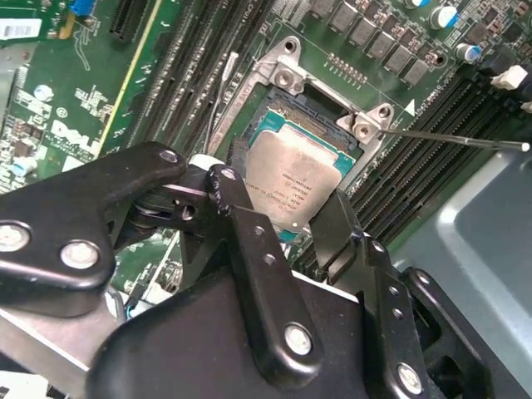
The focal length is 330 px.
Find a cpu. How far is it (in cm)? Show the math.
Location: (294, 179)
Endpoints: (249, 147), (324, 203)
Apparent span = √((324 − 249)² + (203 − 147)²) = 94 px
Physical span ≈ 4.3 cm
Depth = focal length × physical span / apparent span = 330 × 4.3 / 94 = 15.1 cm
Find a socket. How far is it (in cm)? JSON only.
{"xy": [291, 107], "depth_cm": 16.2}
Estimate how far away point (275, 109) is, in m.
0.16
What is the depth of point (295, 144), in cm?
13.7
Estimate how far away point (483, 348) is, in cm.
9.2
